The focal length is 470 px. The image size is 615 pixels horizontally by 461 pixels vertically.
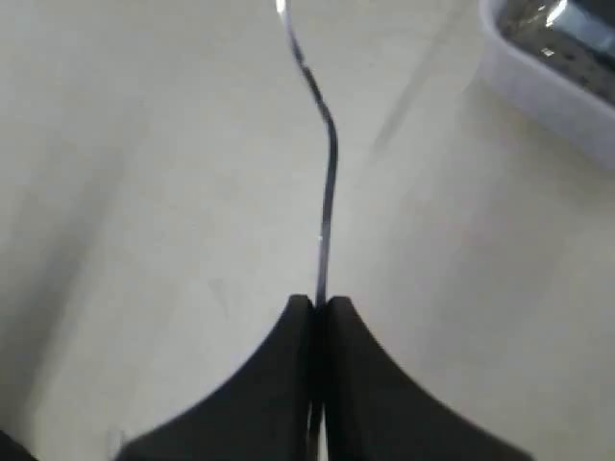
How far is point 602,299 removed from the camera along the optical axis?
0.819ft

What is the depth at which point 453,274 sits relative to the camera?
266 millimetres

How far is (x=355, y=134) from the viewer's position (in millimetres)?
277

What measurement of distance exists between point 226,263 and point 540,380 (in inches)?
7.44

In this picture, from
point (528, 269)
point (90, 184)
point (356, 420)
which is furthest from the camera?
point (90, 184)

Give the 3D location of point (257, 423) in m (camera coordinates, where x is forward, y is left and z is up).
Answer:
(0.062, 0.006, -0.028)

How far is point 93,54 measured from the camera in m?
0.312

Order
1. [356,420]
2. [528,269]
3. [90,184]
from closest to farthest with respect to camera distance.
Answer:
[356,420], [528,269], [90,184]

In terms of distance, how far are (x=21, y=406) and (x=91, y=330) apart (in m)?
0.080

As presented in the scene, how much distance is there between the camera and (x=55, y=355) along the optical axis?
325mm

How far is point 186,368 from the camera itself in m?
0.303

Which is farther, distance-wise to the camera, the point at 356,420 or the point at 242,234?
the point at 242,234

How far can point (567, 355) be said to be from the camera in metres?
0.253

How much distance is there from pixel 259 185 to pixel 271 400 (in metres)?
0.225

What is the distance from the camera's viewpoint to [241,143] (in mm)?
292

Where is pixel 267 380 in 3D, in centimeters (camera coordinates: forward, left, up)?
(7.6, 0.6, -2.7)

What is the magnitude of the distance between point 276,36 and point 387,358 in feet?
0.793

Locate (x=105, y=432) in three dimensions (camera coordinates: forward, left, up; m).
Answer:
(0.317, 0.133, -0.146)

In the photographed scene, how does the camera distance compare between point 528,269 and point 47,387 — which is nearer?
point 528,269

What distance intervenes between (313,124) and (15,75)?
0.692 feet

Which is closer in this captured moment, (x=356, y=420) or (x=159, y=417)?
(x=356, y=420)

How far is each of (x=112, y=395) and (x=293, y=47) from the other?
0.251m

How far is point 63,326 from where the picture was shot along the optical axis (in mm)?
322
